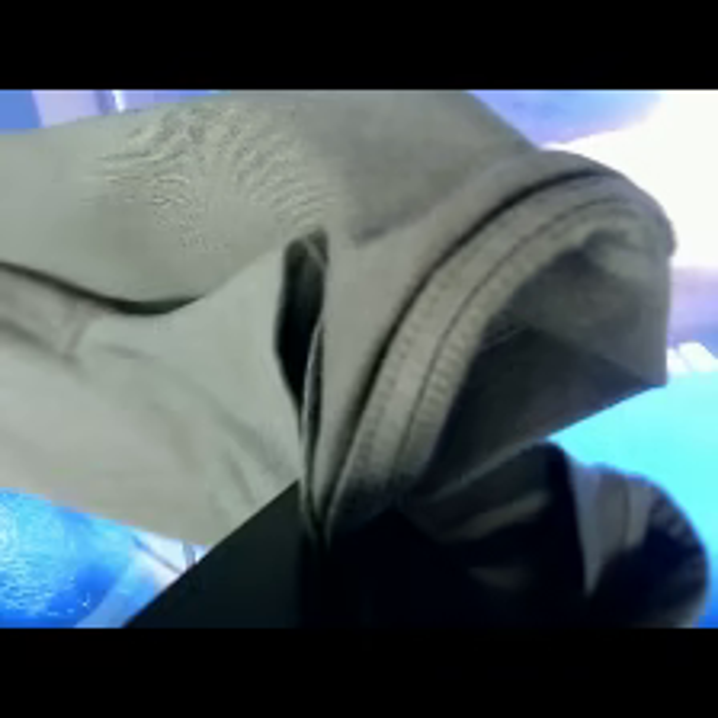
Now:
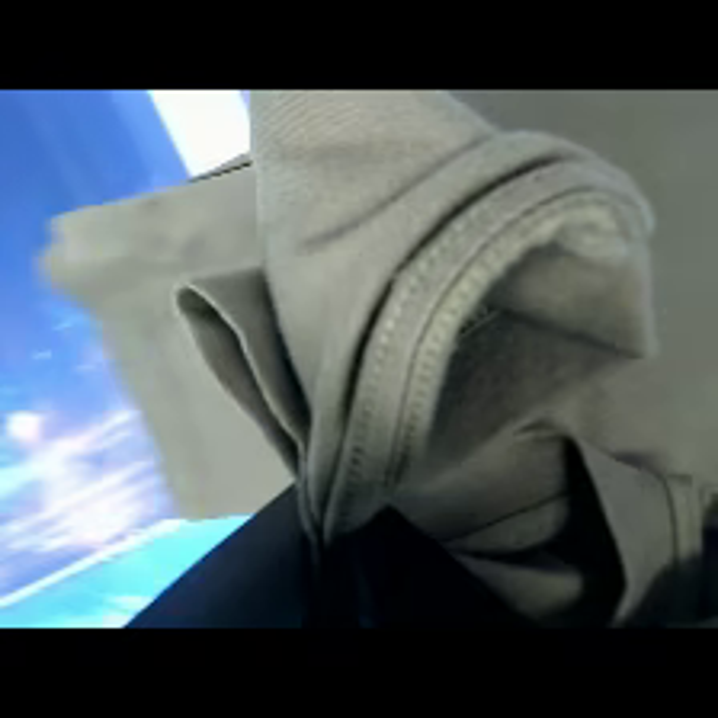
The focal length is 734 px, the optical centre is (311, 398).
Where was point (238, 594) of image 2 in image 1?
on the gripper
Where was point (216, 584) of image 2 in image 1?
on the gripper
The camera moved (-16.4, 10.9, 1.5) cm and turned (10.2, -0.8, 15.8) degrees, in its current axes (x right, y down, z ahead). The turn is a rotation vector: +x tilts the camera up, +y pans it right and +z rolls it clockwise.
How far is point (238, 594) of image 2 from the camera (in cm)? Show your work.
Match in image 1: it moves with the camera, so can't triangulate
Depth by eye ≈ 13.5 cm
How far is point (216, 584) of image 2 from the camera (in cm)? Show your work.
Match in image 1: it moves with the camera, so can't triangulate
Depth by eye ≈ 14.0 cm
